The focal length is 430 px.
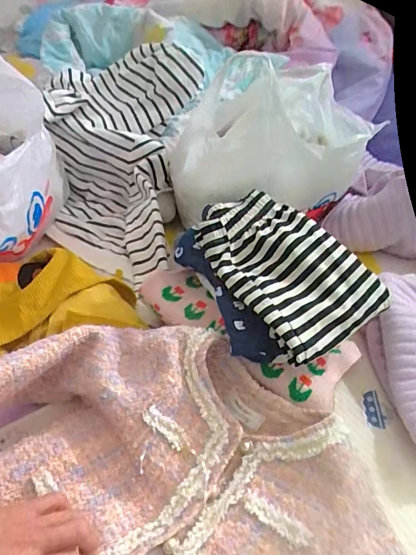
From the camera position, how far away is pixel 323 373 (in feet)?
1.664

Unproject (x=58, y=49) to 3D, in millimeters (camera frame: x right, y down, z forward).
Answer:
(-294, -449, 844)

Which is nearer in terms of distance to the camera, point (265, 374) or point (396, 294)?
point (265, 374)

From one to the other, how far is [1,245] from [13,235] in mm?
19

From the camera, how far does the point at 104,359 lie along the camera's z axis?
0.460 meters

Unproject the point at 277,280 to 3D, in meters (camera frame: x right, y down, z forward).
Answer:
(0.079, 0.003, 0.482)

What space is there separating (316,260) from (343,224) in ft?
0.774

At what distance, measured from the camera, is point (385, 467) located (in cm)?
46.3

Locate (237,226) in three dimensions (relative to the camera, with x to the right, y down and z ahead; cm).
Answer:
(3.6, -6.0, 51.1)

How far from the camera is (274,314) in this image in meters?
0.443

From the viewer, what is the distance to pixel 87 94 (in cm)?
75.3

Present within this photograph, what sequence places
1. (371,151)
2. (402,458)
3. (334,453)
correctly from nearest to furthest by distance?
(334,453) < (402,458) < (371,151)

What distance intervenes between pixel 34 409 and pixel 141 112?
504 mm

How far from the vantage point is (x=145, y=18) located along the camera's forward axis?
2.633ft

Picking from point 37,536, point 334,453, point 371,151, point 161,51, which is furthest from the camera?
point 371,151

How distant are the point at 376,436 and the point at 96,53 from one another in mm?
828

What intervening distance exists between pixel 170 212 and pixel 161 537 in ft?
1.616

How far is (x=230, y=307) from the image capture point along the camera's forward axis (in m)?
0.481

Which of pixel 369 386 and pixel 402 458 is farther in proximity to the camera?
pixel 369 386

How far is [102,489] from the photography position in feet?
1.420

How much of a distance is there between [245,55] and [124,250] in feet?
1.557

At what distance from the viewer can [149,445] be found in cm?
43.2
